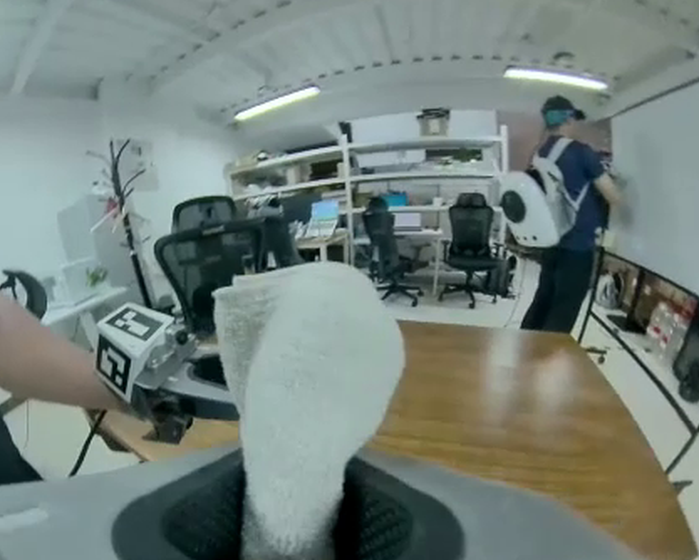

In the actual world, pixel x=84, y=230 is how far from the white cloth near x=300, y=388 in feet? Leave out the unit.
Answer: 8.0
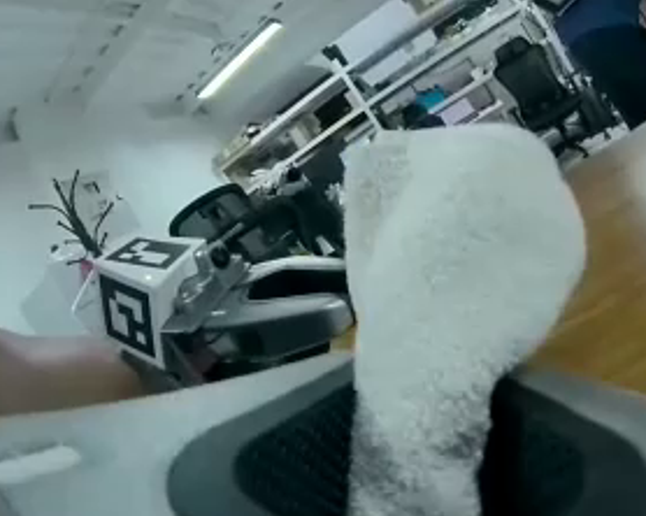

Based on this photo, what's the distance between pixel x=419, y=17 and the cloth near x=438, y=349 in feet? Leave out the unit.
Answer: 11.9
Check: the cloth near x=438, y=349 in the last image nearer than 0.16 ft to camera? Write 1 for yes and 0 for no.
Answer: 0
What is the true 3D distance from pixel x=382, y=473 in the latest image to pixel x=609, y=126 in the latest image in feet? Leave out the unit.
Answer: 11.1
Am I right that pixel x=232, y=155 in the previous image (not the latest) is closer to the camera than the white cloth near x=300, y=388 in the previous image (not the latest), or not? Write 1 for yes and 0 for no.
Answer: 0
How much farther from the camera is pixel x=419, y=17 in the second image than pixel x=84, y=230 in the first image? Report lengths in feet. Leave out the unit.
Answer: 4.7
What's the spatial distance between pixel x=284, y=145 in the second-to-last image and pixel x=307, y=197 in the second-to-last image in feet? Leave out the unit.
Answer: 7.1
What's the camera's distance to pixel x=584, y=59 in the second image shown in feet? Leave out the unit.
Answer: 3.3
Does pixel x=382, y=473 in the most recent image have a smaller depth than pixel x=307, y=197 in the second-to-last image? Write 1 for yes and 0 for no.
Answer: 1
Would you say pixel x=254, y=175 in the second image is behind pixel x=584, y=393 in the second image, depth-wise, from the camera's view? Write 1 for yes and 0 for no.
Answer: 1
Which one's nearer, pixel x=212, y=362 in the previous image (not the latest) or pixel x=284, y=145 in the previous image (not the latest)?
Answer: pixel x=212, y=362 in the previous image (not the latest)
